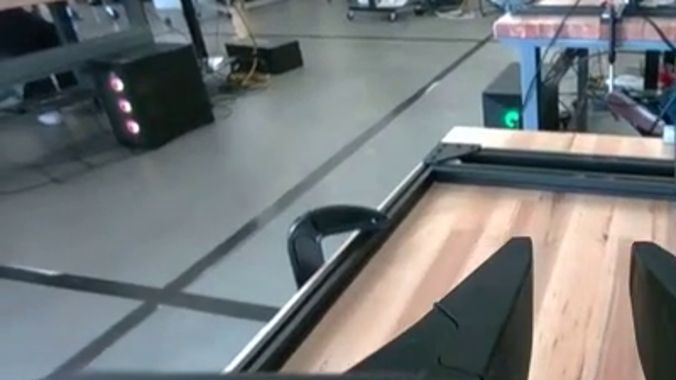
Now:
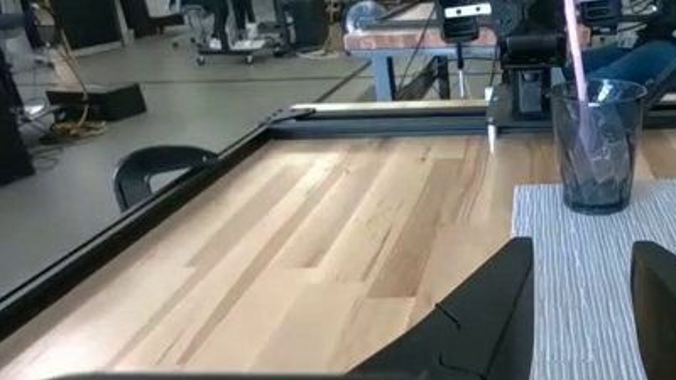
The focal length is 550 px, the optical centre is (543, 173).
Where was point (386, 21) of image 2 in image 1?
[535, 4]
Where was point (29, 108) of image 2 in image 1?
[212, 60]
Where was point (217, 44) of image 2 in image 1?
[365, 0]
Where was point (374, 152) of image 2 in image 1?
[548, 217]
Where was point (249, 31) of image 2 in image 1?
out of view
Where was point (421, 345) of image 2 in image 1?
on the gripper
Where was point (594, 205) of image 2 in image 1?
out of view
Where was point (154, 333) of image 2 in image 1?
out of view
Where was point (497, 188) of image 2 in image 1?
out of view
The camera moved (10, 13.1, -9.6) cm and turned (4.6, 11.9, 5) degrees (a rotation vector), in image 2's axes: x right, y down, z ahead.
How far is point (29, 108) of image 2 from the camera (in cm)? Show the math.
Match in image 1: (212, 60)
Lens distortion: too large to triangulate
Depth by eye ~ 349.2 cm
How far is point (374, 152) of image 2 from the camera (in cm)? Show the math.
Match in image 1: (548, 217)
Lens distortion: small
Corrected for the turn = (548, 217) rotated by (-4.6, -11.9, -5) degrees = (438, 268)
Disparity in y = 268 - 152 = 116 px
Pixels from centre = 268 - 173 = 95 px
Depth = (focal length * move down - pixels from centre * move ahead) / disparity = (550 * 13.1 - 95 * (-9.6)) / 116 = (7205 - (-912)) / 116 = 8117 / 116 = 70.0 cm
